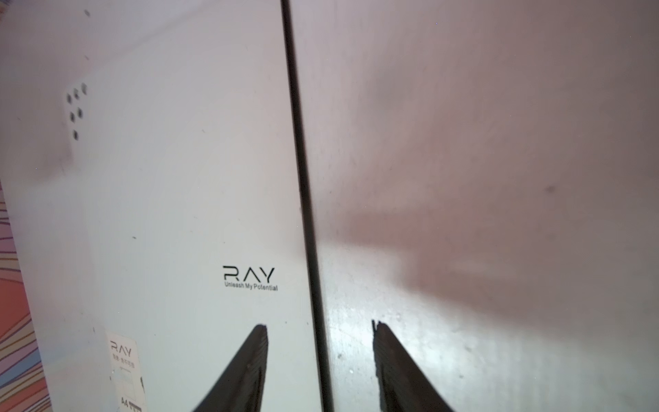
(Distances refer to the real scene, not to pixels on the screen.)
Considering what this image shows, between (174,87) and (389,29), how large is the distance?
0.150 metres

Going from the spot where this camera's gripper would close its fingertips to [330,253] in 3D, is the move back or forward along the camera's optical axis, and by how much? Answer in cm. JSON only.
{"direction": "forward", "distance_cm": 3.2}

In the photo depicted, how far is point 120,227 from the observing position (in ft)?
0.733

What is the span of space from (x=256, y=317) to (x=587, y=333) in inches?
6.22

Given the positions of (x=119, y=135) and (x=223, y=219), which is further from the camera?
(x=119, y=135)

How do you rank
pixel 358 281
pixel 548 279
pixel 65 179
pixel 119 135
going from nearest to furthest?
pixel 548 279 < pixel 358 281 < pixel 119 135 < pixel 65 179

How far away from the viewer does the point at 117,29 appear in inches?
7.57

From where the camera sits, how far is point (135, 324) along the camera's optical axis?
0.771 feet

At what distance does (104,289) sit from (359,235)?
311 millimetres

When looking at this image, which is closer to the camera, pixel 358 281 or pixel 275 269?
pixel 358 281

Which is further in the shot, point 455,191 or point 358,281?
point 358,281

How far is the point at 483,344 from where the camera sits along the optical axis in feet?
0.322

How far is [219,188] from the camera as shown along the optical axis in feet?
0.512

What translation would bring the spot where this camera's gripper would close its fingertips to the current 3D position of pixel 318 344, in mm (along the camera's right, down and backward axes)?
(2, 27, -43)

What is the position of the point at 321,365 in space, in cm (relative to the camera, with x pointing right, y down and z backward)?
(0.3, 9.0, -13.8)

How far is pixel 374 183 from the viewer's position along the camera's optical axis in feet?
0.362

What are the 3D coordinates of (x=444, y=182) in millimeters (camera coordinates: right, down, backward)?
(54, -9, -97)

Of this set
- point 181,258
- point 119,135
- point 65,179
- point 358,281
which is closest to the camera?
point 358,281

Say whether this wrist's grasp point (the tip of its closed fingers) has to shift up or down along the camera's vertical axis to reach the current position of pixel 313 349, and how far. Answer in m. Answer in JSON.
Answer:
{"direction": "down", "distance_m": 0.031}

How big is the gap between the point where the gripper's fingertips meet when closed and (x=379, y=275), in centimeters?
4.2

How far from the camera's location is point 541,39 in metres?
0.079

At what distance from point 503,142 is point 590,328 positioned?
6.9cm

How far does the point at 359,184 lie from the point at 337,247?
0.111 ft

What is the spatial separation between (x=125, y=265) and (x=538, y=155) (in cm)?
31.4

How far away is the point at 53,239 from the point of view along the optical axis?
33.1 centimetres

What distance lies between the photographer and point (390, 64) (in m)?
0.101

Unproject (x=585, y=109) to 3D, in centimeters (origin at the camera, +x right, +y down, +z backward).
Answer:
(8.8, -3.0, -7.6)
